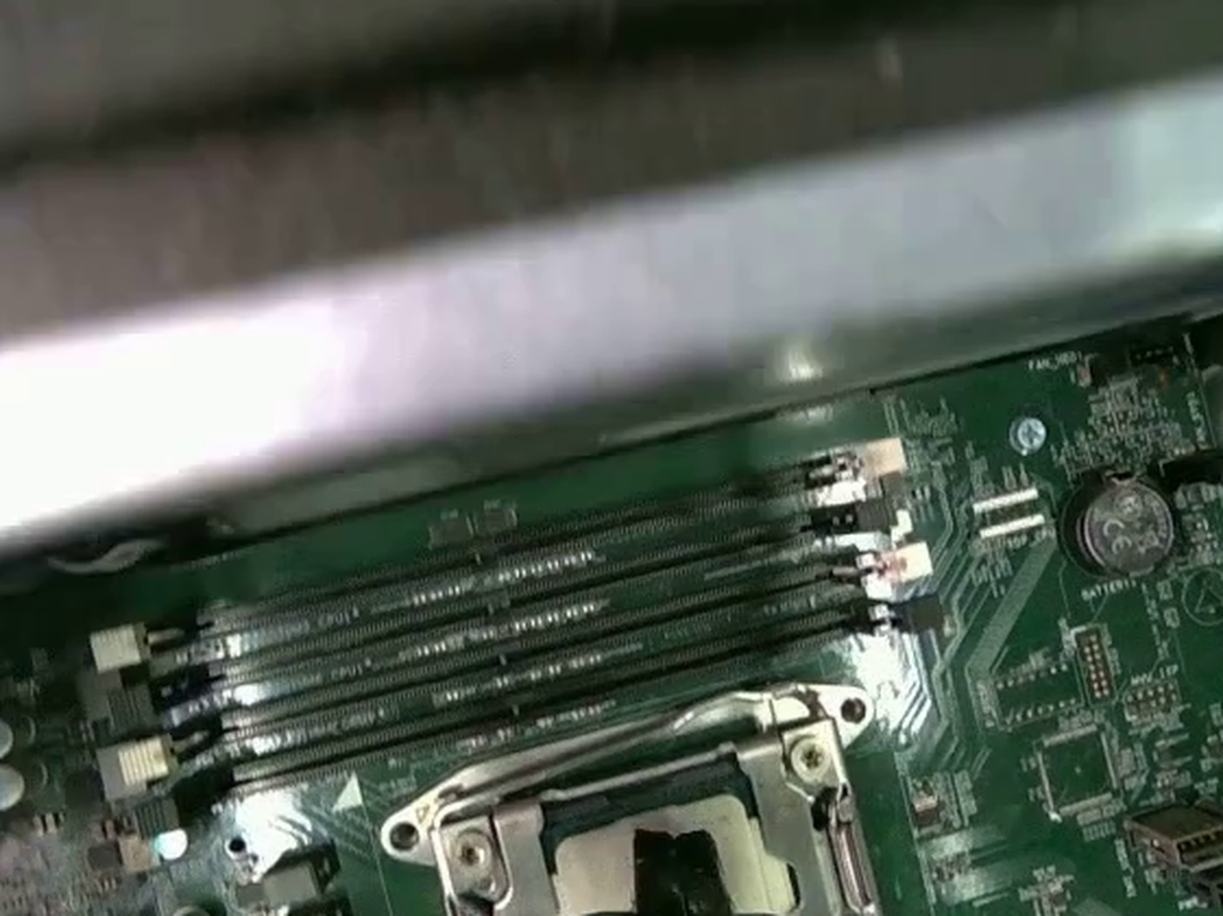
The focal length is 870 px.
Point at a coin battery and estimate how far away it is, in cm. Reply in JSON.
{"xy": [1123, 515], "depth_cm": 18.0}
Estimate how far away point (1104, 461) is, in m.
0.187
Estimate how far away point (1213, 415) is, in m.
0.202
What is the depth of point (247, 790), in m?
0.167
